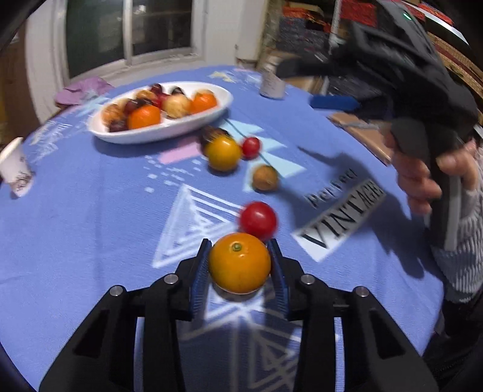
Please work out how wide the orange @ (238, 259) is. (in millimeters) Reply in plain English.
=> For the orange @ (238, 259), the width is 35 mm.
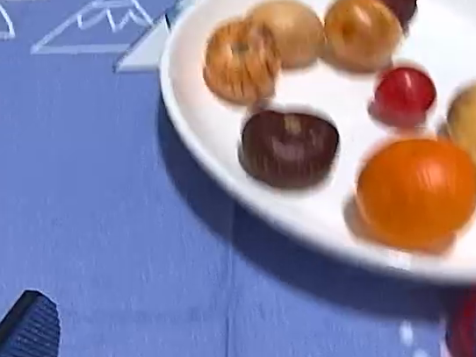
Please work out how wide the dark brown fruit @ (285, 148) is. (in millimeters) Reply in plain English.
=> For the dark brown fruit @ (285, 148), the width is 39 mm.
